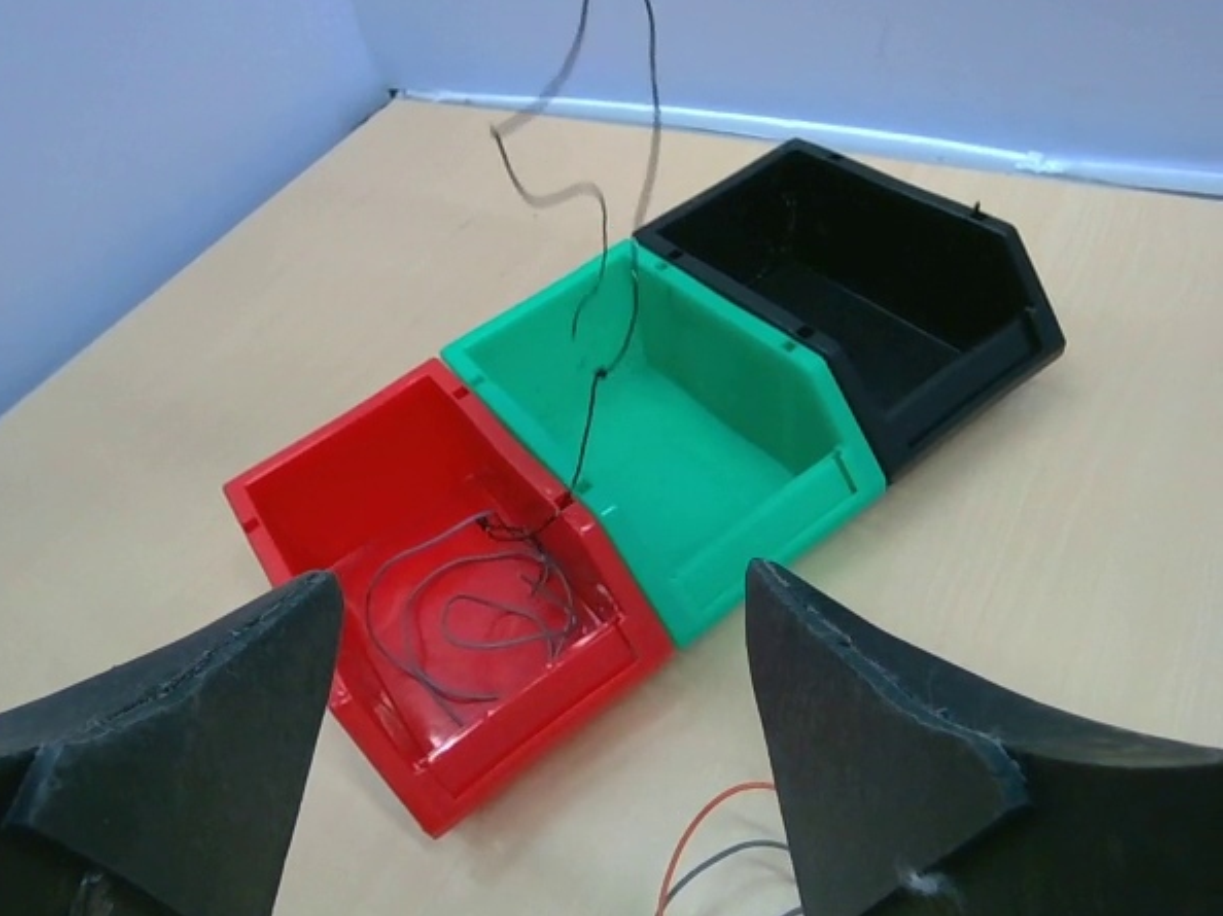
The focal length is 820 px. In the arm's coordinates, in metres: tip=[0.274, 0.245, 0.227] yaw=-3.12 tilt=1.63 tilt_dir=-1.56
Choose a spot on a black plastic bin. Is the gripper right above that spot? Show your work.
Black plastic bin: at (900, 280)
Going straight down, the gripper lands at: (685, 910)
Error right in the image ≈ 0.152 m
Error up in the image ≈ 0.289 m
Image right, in the arm's axes = (cos(yaw), sin(yaw)) = (cos(-3.12), sin(-3.12)) = (-1.000, -0.022)
Image up, in the arm's axes = (-sin(yaw), cos(yaw)) = (0.022, -1.000)
Move = error right × image right + error up × image up = 0.152 × (-1.000, -0.022) + 0.289 × (0.022, -1.000) = (-0.146, -0.292) m
Target = tip + move = (0.274, 0.245) + (-0.146, -0.292) = (0.128, -0.047) m
Distance to move = √((-0.146)² + (-0.292)²) = 0.326 m
Lined up (within 0.02 m)? 0.326 ≥ 0.02, so no
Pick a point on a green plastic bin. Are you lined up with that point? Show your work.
Green plastic bin: at (731, 455)
Going straight down, the gripper lands at: (685, 910)
Error right in the image ≈ 0.048 m
Error up in the image ≈ 0.208 m
Image right, in the arm's axes = (cos(yaw), sin(yaw)) = (cos(-3.12), sin(-3.12)) = (-1.000, -0.022)
Image up, in the arm's axes = (-sin(yaw), cos(yaw)) = (0.022, -1.000)
Move = error right × image right + error up × image up = 0.048 × (-1.000, -0.022) + 0.208 × (0.022, -1.000) = (-0.043, -0.209) m
Target = tip + move = (0.274, 0.245) + (-0.043, -0.209) = (0.231, 0.036) m
Distance to move = √((-0.043)² + (-0.209)²) = 0.213 m
Lined up (within 0.02 m)? 0.213 ≥ 0.02, so no
